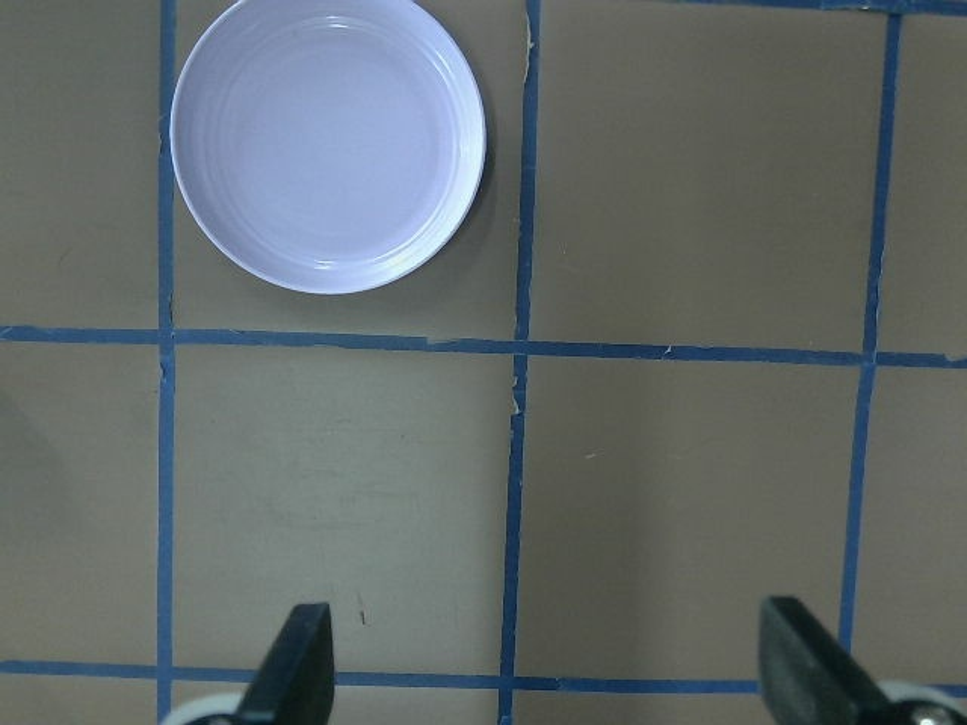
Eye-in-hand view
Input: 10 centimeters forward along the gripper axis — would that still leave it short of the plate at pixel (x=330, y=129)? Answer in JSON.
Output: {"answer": true}
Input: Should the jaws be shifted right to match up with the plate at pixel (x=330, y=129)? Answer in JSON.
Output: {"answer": false}
